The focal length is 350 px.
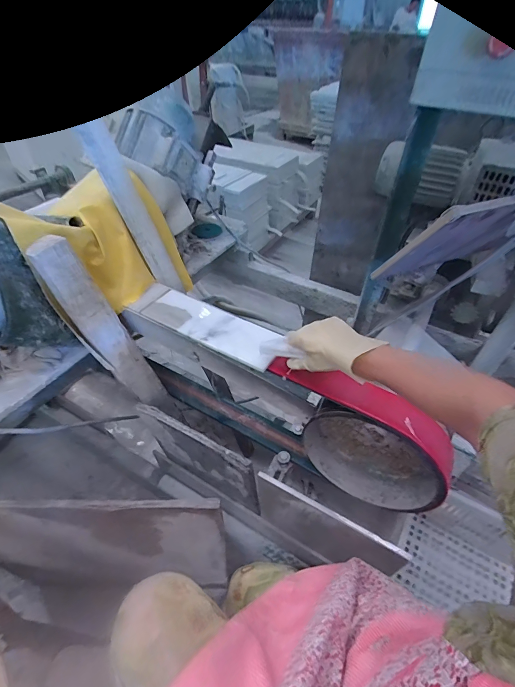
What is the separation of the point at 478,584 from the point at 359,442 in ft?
1.933

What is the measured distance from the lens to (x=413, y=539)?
0.989m

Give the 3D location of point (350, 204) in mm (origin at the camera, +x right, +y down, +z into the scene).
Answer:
(335, -501, 1259)

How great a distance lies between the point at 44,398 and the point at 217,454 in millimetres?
803

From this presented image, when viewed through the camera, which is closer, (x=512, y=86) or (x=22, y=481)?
(x=512, y=86)

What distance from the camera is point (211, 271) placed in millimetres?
1489

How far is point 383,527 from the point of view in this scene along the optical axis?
39.16 inches

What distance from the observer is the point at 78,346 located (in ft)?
2.333

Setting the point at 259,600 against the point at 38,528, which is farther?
the point at 38,528

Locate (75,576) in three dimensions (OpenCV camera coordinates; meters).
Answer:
(-0.504, 0.646, 0.967)

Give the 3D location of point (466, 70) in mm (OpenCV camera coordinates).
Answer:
(306, -401, 512)

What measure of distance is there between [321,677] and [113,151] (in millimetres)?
863

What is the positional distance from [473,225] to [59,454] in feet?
4.685

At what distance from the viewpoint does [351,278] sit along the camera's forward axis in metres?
1.462

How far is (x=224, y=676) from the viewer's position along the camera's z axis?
1.075 ft

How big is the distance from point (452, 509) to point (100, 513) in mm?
1013

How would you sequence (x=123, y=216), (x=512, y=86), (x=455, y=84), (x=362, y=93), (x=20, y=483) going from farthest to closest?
(x=20, y=483)
(x=362, y=93)
(x=123, y=216)
(x=455, y=84)
(x=512, y=86)

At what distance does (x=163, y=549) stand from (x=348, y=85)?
4.153ft

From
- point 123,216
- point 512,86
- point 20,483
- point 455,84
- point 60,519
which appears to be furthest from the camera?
point 20,483

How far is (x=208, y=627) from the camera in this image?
0.348 meters

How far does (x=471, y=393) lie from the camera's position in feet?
1.174

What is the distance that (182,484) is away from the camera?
106.1 cm
